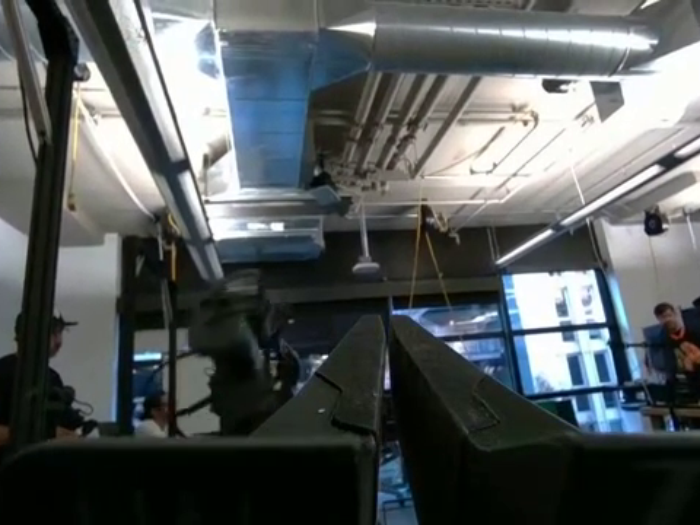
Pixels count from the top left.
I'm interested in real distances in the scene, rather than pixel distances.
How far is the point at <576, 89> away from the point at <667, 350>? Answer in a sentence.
The distance of the point at <576, 89> from the point at <667, 350> is about 2.18 metres.
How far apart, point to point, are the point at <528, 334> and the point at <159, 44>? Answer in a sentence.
The straight-line distance between the point at <528, 334> and the point at <159, 44> is 4.17 metres.
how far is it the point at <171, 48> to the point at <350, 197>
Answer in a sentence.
The Euclidean distance from the point at <171, 48> to the point at <350, 197> measures 2.12 metres.
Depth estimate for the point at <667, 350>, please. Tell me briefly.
The point at <667, 350> is at a depth of 3.70 metres.
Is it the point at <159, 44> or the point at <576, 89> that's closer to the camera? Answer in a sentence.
The point at <159, 44> and the point at <576, 89> differ in depth, and the closer of them is the point at <159, 44>.
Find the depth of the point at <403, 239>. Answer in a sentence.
The point at <403, 239> appears at a camera distance of 5.06 metres.
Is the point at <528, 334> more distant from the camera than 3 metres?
yes
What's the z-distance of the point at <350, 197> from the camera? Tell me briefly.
The depth at the point at <350, 197> is 4.00 metres.
